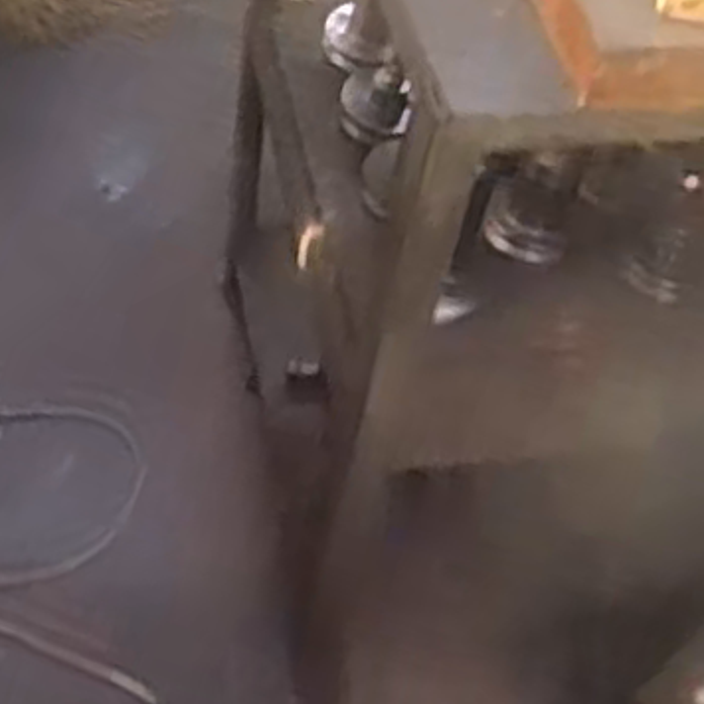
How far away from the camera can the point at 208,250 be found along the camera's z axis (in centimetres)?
174.6

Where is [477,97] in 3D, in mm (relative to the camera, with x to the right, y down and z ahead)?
(77, -157, 775)

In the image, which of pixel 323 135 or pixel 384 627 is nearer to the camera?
pixel 323 135

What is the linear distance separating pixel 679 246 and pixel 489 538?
0.428m

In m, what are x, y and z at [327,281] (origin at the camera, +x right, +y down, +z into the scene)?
(-0.024, -0.067, 1.202)

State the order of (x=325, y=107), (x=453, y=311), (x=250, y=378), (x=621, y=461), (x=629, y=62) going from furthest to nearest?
(x=250, y=378)
(x=621, y=461)
(x=325, y=107)
(x=453, y=311)
(x=629, y=62)

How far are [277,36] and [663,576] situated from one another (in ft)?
2.354

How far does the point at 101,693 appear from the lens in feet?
4.689

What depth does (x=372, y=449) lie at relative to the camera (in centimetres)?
118.1

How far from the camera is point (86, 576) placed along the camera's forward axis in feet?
4.939

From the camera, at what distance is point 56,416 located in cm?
161.2

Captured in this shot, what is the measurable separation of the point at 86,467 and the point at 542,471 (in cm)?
55.6

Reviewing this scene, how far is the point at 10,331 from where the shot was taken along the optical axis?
169.2 cm

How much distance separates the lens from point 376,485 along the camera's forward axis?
1416 millimetres

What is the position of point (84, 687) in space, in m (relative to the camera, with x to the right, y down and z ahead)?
(-0.298, 0.370, 1.428)

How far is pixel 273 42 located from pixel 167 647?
2.266ft

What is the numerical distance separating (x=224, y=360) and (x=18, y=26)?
0.717 meters

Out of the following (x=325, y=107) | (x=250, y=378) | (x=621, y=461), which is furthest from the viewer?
(x=250, y=378)

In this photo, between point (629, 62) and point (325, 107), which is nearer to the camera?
point (629, 62)

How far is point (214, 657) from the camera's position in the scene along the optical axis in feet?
4.790

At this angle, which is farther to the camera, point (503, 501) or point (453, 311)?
point (503, 501)

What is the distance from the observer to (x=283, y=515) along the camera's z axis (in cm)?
150.2

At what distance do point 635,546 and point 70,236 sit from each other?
2.870 ft
